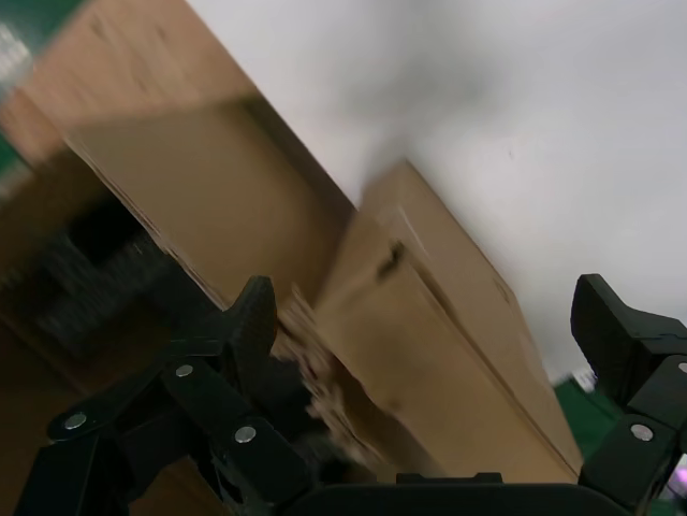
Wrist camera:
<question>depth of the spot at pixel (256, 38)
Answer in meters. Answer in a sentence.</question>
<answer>The spot at pixel (256, 38) appears at a camera distance of 0.387 m.</answer>
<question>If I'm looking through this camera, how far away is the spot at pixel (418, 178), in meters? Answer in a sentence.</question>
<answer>Looking through the camera, the spot at pixel (418, 178) is about 0.413 m away.</answer>
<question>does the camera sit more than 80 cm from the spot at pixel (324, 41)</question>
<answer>no</answer>
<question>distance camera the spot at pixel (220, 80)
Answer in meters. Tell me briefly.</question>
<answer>The depth of the spot at pixel (220, 80) is 0.404 m.</answer>
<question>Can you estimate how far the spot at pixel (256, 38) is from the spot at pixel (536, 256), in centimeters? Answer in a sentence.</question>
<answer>The vector from the spot at pixel (536, 256) to the spot at pixel (256, 38) has a length of 33.3 cm.</answer>
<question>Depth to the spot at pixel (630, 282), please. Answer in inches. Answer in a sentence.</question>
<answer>In camera coordinates, the spot at pixel (630, 282) has a depth of 18.9 in.</answer>
